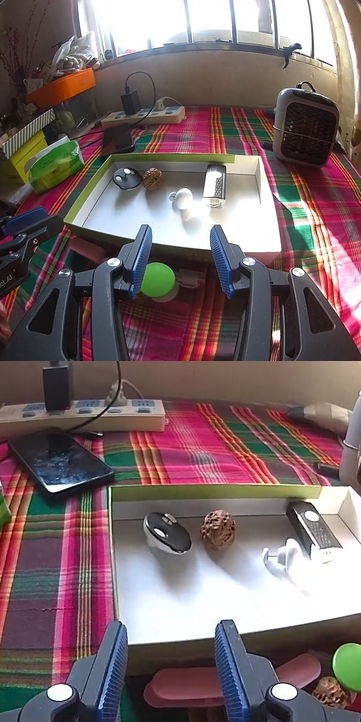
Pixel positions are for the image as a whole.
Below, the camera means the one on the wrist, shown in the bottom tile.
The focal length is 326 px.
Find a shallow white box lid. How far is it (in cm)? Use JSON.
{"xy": [224, 611], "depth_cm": 20.5}
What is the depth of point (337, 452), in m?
0.436
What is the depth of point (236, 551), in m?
0.246
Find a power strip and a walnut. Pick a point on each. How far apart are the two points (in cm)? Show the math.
Power strip: at (78, 415), depth ~ 38.6 cm
Walnut: at (217, 530), depth ~ 23.0 cm
Offset across the image ~ 21.9 cm
Depth offset = 38.6 - 23.0 = 15.6 cm
Straight-line distance = sqrt(offset across the image**2 + depth offset**2) = sqrt(21.9**2 + 15.6**2) = 26.9 cm
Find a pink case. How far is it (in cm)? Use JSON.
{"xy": [181, 685], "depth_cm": 14.5}
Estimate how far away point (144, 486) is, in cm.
24.8
